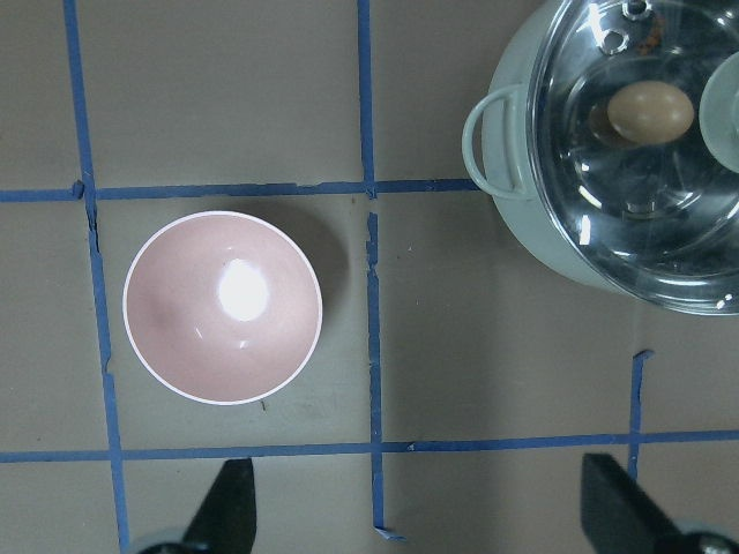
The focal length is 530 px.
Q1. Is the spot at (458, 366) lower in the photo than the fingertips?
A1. no

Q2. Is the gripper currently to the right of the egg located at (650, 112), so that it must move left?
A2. no

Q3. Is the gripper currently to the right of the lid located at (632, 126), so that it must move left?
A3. no

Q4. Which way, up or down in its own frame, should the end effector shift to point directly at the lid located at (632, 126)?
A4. up

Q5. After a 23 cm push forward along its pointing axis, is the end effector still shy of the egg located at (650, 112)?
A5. no

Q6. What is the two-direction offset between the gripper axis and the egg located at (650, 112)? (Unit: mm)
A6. 140 right / 134 up

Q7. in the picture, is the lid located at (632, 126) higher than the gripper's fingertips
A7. yes

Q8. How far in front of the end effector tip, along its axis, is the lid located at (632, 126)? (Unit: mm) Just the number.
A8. 153

